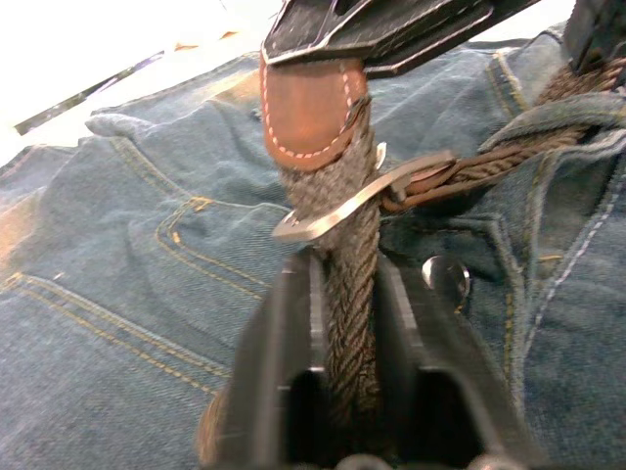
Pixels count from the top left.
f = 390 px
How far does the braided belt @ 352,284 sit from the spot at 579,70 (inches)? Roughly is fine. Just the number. 5
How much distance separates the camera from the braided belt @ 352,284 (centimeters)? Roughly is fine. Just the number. 8
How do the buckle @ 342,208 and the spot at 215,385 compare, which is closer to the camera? buckle @ 342,208
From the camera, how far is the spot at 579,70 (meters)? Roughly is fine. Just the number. 0.14
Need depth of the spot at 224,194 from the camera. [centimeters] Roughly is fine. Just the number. 21
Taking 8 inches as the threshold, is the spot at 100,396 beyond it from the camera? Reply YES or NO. NO
